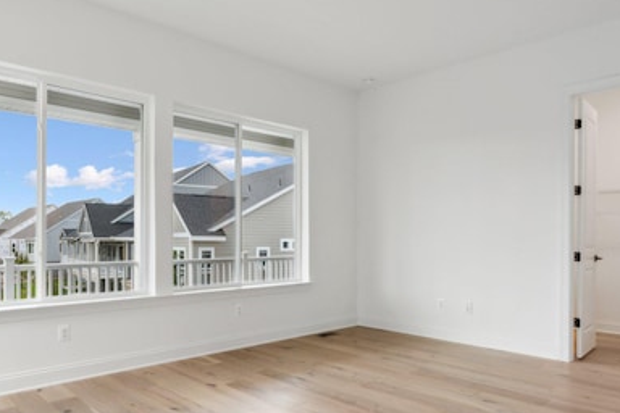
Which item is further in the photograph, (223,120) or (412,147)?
(412,147)

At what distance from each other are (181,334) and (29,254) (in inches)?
56.8

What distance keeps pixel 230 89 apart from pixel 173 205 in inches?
51.9

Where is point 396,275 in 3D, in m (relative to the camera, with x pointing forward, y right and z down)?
(5.54, 0.99, 0.83)

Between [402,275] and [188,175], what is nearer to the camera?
[188,175]

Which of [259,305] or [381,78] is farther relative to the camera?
[381,78]

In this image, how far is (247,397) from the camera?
310 centimetres

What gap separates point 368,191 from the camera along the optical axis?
5879mm

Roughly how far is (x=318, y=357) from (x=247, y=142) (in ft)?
7.62

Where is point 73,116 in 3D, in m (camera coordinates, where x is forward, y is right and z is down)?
(3.61, -1.90, -0.71)

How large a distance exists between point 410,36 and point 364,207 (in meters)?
2.15

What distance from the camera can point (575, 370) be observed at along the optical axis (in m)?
4.03

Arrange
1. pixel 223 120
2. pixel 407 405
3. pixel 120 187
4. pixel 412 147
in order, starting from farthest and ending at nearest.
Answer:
pixel 412 147, pixel 223 120, pixel 120 187, pixel 407 405

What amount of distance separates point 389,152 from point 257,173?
5.48ft

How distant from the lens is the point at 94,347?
3.46m

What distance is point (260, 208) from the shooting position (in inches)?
199

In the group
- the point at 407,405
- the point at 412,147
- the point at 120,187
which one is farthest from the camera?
the point at 412,147

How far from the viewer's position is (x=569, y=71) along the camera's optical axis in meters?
4.46

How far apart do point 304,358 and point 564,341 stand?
7.64ft

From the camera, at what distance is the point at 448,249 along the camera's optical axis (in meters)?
5.14

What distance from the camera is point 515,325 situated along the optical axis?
4619 mm

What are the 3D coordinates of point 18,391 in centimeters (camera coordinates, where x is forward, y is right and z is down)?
(301, -207, 131)

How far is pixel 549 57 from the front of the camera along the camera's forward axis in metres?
4.58
